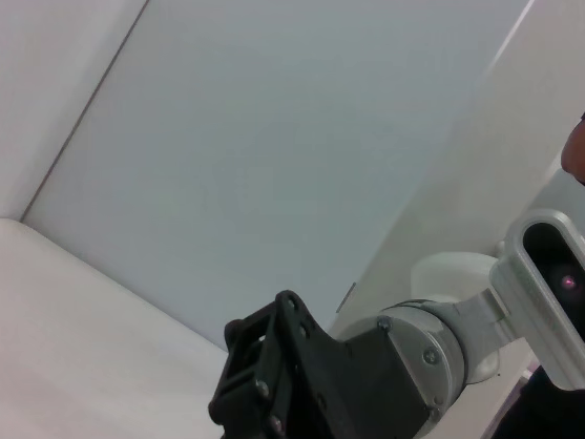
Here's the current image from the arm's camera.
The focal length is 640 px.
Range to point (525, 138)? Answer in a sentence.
The camera sees point (525, 138) at a depth of 161.5 centimetres.
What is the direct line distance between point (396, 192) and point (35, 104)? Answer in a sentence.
In the real scene, point (396, 192) and point (35, 104) are separated by 39.7 centimetres, point to point.
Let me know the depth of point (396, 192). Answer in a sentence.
From the lens, point (396, 192) is about 72.7 centimetres away.
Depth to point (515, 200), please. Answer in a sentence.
Seen from the camera, point (515, 200) lies at a depth of 164.3 centimetres.
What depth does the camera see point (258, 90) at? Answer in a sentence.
From the viewpoint of this photo, point (258, 90) is 73.3 centimetres away.
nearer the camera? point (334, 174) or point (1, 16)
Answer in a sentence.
From the camera's viewpoint, the closer of point (334, 174) and point (1, 16) is point (1, 16).
